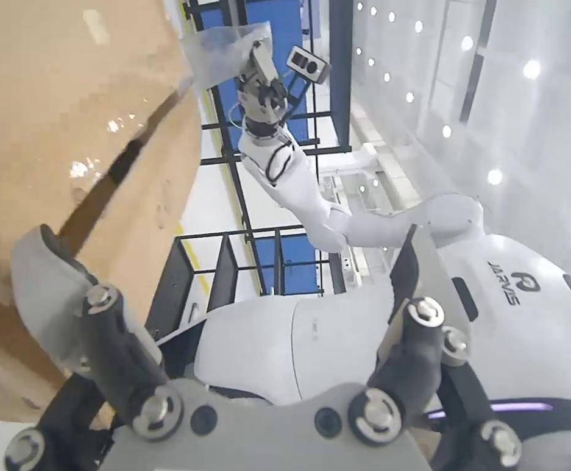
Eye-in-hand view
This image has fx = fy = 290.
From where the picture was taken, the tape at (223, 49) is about 35.0cm away.
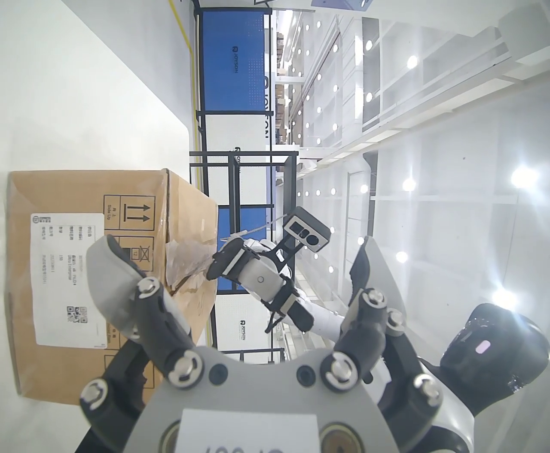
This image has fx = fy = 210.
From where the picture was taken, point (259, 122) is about 299.1cm away.
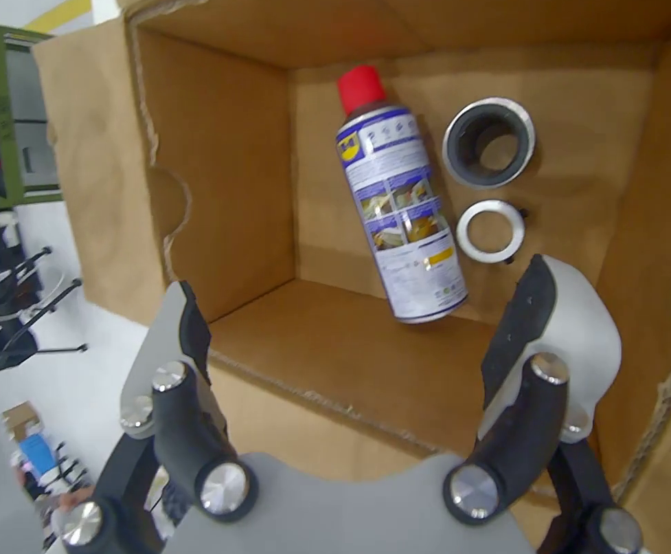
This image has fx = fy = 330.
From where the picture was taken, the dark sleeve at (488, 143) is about 23.5cm away.
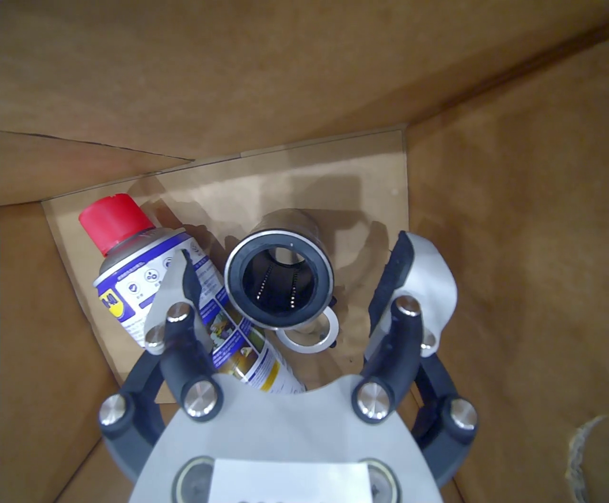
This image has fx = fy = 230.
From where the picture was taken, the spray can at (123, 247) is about 12.3cm away.
